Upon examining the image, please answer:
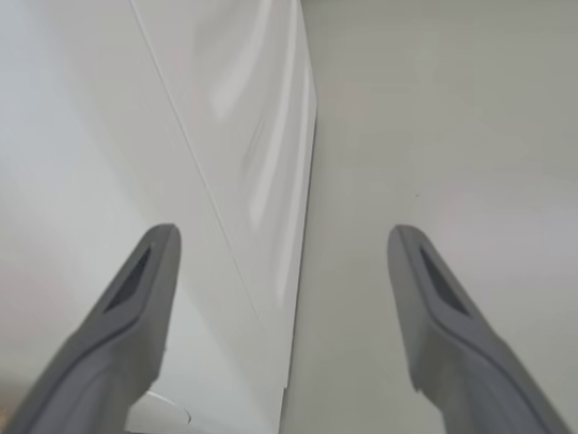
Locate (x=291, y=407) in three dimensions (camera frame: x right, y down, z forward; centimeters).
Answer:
(0.1, 16.7, 46.5)

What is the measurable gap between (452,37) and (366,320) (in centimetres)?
50.8

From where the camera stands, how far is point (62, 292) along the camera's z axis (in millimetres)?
267

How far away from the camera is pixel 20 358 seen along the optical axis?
1.101ft

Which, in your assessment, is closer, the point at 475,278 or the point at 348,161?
the point at 475,278

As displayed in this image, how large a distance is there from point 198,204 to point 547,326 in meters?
0.365

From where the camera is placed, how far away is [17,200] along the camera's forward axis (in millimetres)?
211

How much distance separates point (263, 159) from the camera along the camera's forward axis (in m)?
0.401

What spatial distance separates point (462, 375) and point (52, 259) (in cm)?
21.6

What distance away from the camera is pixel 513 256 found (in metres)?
0.532

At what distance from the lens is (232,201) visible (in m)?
0.319

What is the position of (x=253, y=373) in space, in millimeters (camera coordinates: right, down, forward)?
(-25, 105, 354)

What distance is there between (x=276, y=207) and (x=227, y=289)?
14.3cm

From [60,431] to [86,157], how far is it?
14.3 cm

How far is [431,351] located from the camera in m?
0.084

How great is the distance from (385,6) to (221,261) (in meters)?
0.752

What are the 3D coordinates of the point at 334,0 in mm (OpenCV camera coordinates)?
(82, -399, 957)

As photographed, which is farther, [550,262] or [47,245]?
[550,262]

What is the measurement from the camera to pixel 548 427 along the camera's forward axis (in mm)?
67

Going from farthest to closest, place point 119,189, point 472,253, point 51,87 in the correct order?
point 472,253, point 119,189, point 51,87

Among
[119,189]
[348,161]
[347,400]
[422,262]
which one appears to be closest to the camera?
[422,262]

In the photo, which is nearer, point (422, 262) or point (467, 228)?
point (422, 262)

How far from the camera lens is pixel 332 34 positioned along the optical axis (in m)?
0.873
